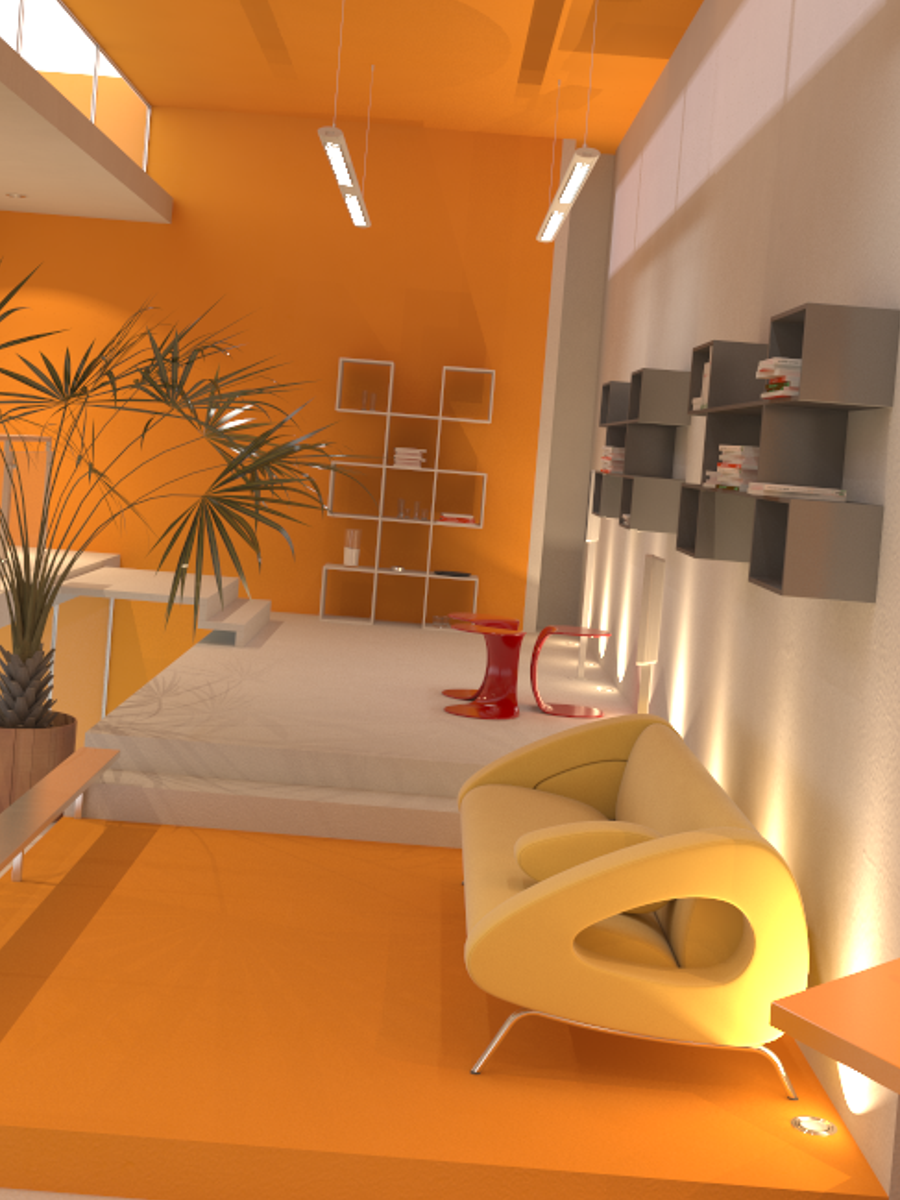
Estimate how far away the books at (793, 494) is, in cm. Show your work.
Edges: (759, 490), (845, 496)
Physical size ≈ 24.4 cm
Size in the image = sqrt((845 - 759)^2 + (496 - 490)^2) = 86 px
Focal length ≈ 1640 px
Depth = focal length * physical size / size in the image = 1640 * 24.4 / 86 = 465.3 cm
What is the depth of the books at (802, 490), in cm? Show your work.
Edges: (747, 488), (846, 495)
Physical size ≈ 28.0 cm
Size in the image = sqrt((846 - 747)^2 + (495 - 488)^2) = 99 px
Depth = focal length * physical size / size in the image = 1640 * 28.0 / 99 = 463.8 cm
